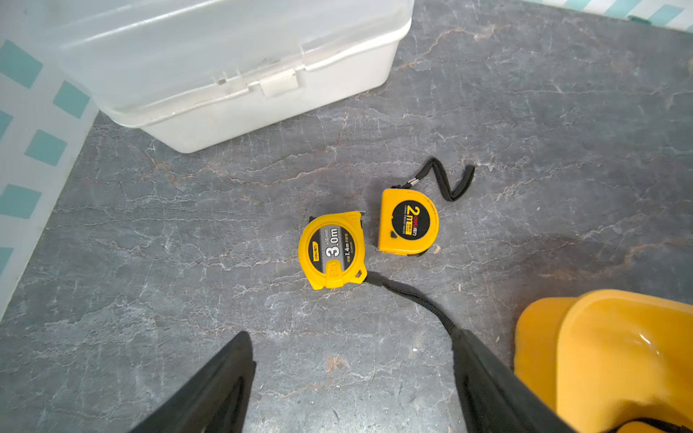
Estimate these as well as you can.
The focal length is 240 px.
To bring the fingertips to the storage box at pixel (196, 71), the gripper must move 11 cm left, 9 cm up and 14 cm forward.
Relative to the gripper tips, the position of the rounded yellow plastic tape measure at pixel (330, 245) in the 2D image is higher.
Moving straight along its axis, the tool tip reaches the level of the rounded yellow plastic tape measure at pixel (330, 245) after 11 cm.
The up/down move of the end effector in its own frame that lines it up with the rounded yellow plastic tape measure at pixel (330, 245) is 3 cm down.
